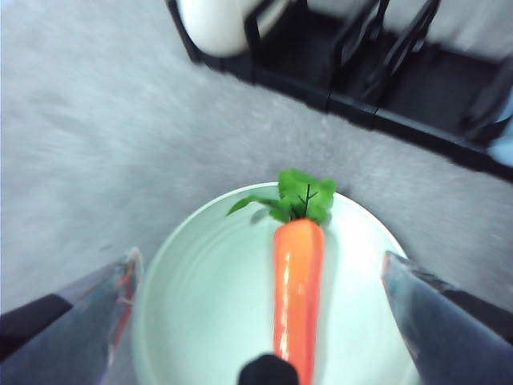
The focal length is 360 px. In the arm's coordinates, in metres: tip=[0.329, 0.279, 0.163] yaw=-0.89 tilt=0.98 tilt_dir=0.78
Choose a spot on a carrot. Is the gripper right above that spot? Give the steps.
Carrot: at (298, 281)
Going straight down, the gripper lands at: (287, 336)
Offset right in the image ≈ 0.009 m
Offset up in the image ≈ 0.032 m
Image right, in the arm's axes = (cos(yaw), sin(yaw)) = (cos(-0.89), sin(-0.89)) = (0.629, -0.777)
Image up, in the arm's axes = (-sin(yaw), cos(yaw)) = (0.777, 0.629)
Move = offset right × image right + offset up × image up = 0.009 × (0.629, -0.777) + 0.032 × (0.777, 0.629) = (0.031, 0.013) m
Goal = tip + move = (0.329, 0.279) + (0.031, 0.013) = (0.360, 0.292) m
Length of the move = √(0.031² + 0.013²) = 0.034 m
Lined up (within 0.02 m)? 0.034 ≥ 0.02, so no
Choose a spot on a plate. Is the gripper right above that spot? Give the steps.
Plate: at (209, 297)
Going straight down, the gripper lands at: (287, 336)
Offset right in the image ≈ -0.061 m
Offset up in the image ≈ 0.036 m
Image right, in the arm's axes = (cos(yaw), sin(yaw)) = (cos(-0.89), sin(-0.89)) = (0.629, -0.777)
Image up, in the arm's axes = (-sin(yaw), cos(yaw)) = (0.777, 0.629)
Move = offset right × image right + offset up × image up = -0.061 × (0.629, -0.777) + 0.036 × (0.777, 0.629) = (-0.010, 0.070) m
Goal = tip + move = (0.329, 0.279) + (-0.010, 0.070) = (0.319, 0.349) m
Length of the move = √((-0.010)² + 0.070²) = 0.071 m
Lined up (within 0.02 m)? 0.071 ≥ 0.02, so no
